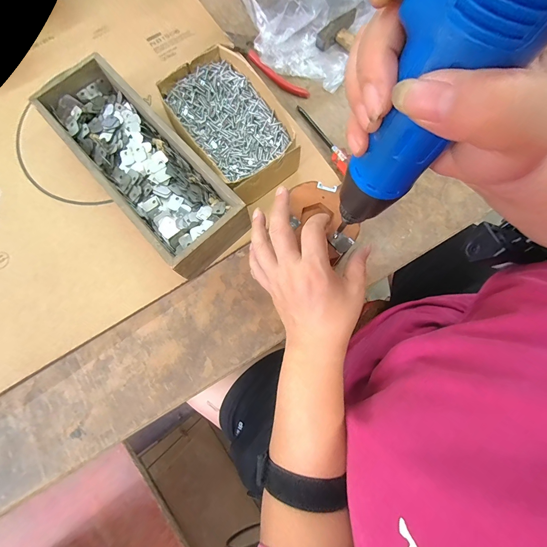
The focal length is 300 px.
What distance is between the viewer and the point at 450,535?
12.7 cm

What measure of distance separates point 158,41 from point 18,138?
0.24 metres

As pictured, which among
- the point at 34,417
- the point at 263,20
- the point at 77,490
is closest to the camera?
the point at 34,417

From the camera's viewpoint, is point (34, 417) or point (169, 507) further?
point (169, 507)

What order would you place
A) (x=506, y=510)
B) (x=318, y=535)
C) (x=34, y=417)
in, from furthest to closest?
1. (x=34, y=417)
2. (x=318, y=535)
3. (x=506, y=510)

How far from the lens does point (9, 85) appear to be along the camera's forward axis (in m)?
0.42

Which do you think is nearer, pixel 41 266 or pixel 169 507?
pixel 41 266

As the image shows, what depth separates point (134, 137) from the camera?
36.9 centimetres

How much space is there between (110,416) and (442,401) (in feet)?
1.10

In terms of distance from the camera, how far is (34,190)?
0.38m

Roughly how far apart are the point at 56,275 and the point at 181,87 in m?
0.28

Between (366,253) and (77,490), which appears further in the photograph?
(77,490)

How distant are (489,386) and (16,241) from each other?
0.49m

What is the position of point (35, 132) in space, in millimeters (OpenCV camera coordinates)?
(-319, -189, 396)

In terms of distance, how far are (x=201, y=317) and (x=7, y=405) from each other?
0.24 metres

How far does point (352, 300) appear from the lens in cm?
23.9

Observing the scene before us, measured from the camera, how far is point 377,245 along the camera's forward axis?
0.37 metres

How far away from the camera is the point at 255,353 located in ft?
1.13

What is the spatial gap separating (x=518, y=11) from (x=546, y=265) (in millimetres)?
189

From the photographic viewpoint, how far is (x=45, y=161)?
39.0 centimetres

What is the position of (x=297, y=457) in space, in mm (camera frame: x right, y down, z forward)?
(18, 138, 221)

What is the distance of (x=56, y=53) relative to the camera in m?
0.43

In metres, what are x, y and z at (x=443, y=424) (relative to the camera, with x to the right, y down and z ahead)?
(0.094, 0.084, 0.164)
